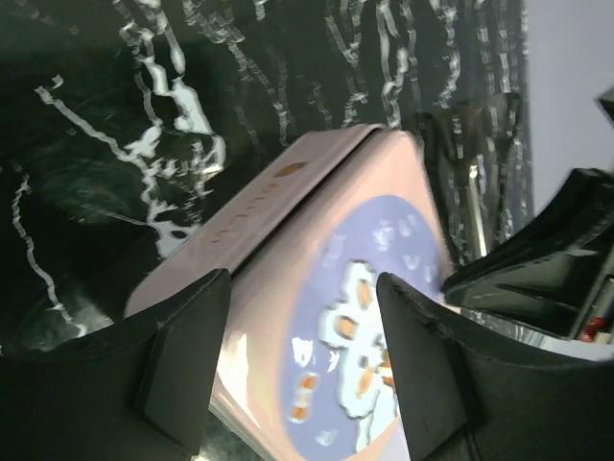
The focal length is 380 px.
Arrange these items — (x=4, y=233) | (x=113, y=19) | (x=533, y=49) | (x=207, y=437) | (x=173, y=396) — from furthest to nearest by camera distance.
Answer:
(x=533, y=49) → (x=207, y=437) → (x=113, y=19) → (x=4, y=233) → (x=173, y=396)

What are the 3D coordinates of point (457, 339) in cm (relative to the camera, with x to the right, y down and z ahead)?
(3.2, 2.3, 8.1)

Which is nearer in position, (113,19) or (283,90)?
(113,19)

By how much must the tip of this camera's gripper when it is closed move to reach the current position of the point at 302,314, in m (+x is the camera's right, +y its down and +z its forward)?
(-0.001, 0.019, 0.030)

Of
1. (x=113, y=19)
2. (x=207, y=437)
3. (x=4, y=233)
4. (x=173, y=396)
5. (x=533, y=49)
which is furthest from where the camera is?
(x=533, y=49)

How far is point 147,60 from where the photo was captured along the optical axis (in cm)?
18.4

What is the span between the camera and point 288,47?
244mm

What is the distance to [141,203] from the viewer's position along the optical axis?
188 millimetres

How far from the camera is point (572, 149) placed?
0.614m

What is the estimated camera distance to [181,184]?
202mm

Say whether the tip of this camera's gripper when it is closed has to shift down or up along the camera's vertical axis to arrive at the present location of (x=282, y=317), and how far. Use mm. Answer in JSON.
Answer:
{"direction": "down", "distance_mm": 18}

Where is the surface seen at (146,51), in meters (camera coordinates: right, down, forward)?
(-0.080, -0.090, 0.183)

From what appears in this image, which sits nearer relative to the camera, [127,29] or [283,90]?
[127,29]

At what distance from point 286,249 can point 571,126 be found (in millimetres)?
641

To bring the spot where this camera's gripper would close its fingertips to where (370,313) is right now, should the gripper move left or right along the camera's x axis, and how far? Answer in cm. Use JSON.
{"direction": "right", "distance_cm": 3.9}

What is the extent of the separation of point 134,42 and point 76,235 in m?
0.096

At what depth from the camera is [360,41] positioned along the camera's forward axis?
29.3 centimetres

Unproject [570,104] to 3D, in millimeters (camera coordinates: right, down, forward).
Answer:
(416, -206, 588)

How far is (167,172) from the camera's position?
19.6 centimetres

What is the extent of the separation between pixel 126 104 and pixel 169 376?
0.472 feet

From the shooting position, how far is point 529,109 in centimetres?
59.8

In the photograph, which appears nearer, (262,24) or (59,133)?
(59,133)

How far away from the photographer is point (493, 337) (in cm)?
8.3

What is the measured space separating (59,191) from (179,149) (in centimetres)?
6.1

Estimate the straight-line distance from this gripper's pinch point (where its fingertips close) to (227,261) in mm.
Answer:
39

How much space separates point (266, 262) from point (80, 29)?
13.2 cm

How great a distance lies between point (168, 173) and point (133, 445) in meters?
0.149
